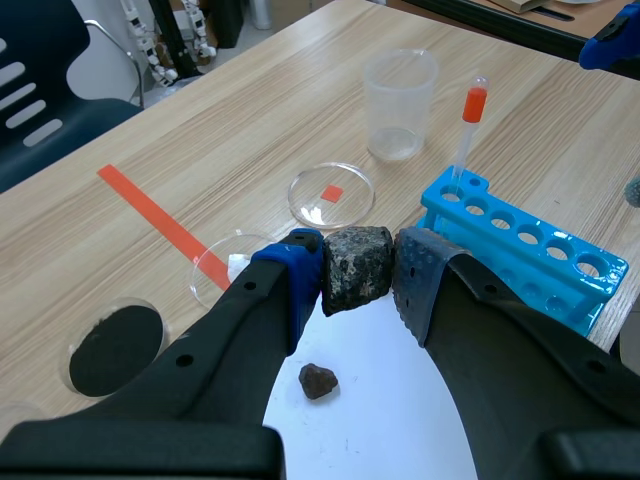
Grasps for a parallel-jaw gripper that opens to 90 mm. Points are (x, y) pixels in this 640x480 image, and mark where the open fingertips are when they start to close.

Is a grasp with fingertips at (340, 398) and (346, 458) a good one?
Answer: No

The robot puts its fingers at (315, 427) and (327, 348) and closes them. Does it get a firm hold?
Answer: Yes

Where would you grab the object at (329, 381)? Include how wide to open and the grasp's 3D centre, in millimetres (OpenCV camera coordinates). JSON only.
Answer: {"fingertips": [[311, 415], [324, 358]], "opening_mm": 44, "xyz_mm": [-4, 107, 302]}

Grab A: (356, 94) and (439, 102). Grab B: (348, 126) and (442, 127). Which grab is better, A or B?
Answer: A

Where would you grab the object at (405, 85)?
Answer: [[355, 90], [442, 94]]

